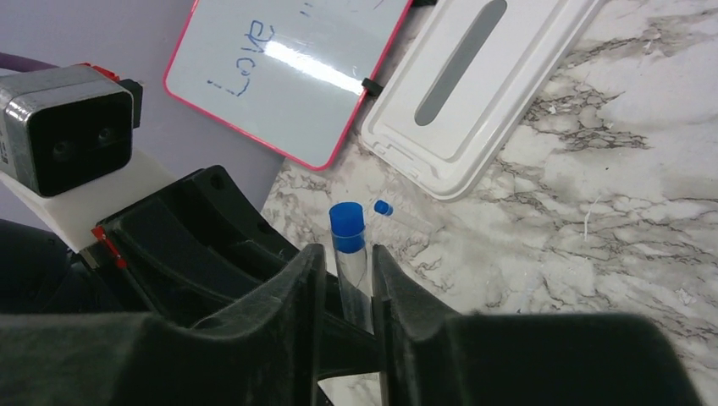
If the arms must not cross, with one working from the image's left and the other from its right, which object goes to the left arm, the blue cap located at (345, 211) or the lid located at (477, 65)?
A: the lid B: the blue cap
B

Which side of the blue cap located at (345, 211) would I tap, right or left as seen in the image, to move it farther from the lid?
A: left B: right
B

If the photo were rotated 90 degrees clockwise, which would be further left: the lid or the blue cap located at (345, 211)?
A: the blue cap B: the lid
A

